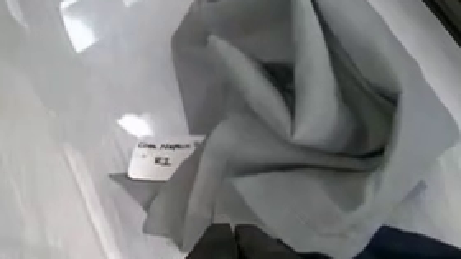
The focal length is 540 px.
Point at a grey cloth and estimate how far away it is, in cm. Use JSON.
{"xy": [318, 113], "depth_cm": 24.5}
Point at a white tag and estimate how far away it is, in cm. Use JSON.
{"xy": [162, 152], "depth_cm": 32.9}
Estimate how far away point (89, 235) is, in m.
0.337
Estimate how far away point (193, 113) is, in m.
0.341
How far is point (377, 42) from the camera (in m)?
0.247
